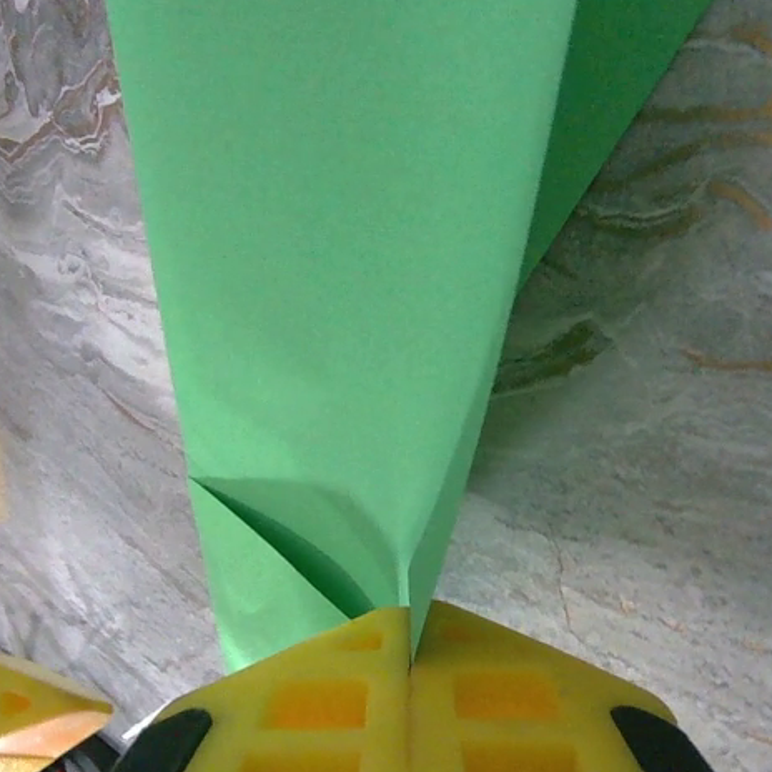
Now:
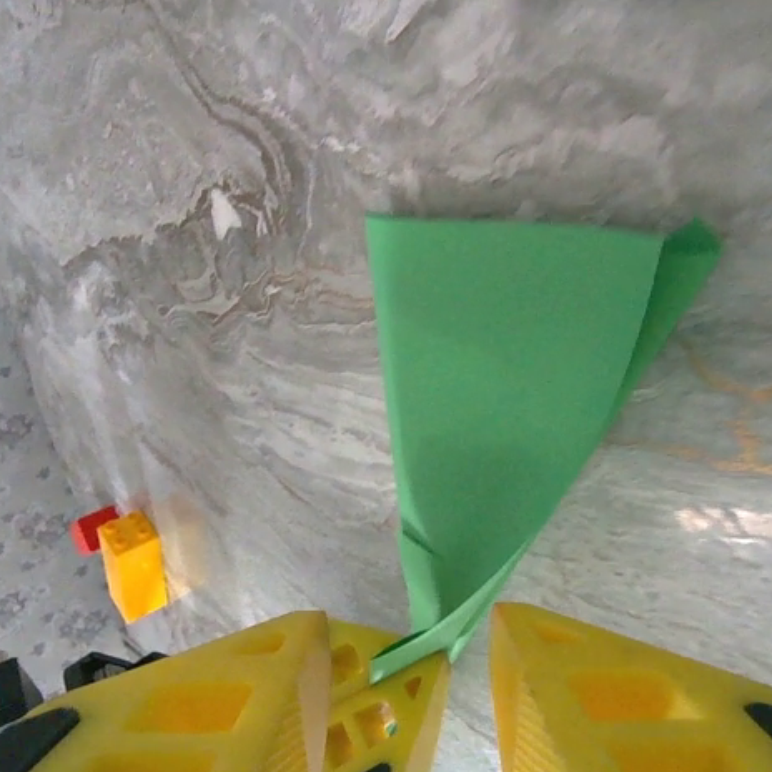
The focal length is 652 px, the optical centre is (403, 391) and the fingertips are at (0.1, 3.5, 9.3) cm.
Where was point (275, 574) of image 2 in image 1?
[98, 521]
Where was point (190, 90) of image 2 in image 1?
out of view
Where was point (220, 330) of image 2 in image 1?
[21, 168]
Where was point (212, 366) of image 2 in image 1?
[8, 226]
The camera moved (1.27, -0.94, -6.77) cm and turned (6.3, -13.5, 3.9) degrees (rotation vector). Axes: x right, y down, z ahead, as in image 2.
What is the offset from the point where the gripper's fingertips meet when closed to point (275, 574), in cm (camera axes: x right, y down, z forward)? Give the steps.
Match in image 1: (98, 521)
Lens distortion: small
Without the rotation = (98, 521) rotated by (-6.3, 13.5, -3.9) degrees = (275, 600)
Disparity in y = 600 - 574 = 26 px
Pixels from centre = 600 - 391 = 209 px
Depth = (focal length * move down - pixels from centre * move ahead) / disparity = (652 * (-0.94) - 209 * (-6.77)) / 26 = (-612.88 - (-1414.93)) / 26 = 802.05 / 26 = 30.8 cm
Right of the camera = (x - centre x) * depth / focal length = (275 - 403) * 30.8 / 652 = -6.0 cm
Down from the camera = (y - centre y) * depth / focal length = (574 - 391) * 30.8 / 652 = 8.6 cm
From the fingertips = (right, down, depth) - fingertips = (-6.0, 8.6, 30.8) - (0.1, 3.5, 9.3) = (-6.1, 5.1, 21.5) cm
Between the fingers? no
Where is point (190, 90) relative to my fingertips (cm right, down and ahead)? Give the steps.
Match in image 1: out of view, so can't triangulate
Depth by eye ~ 23.0 cm
Right of the camera = (x - centre x) * depth / focal length = (190 - 403) * 23.0 / 652 = -7.5 cm
Down from the camera = (y - centre y) * depth / focal length = (90 - 391) * 23.0 / 652 = -10.6 cm
From the fingertips = (right, down, depth) - fingertips = (-7.5, -10.6, 23.0) - (0.1, 3.5, 9.3) = (-7.6, -14.1, 13.7) cm
Between the fingers? no
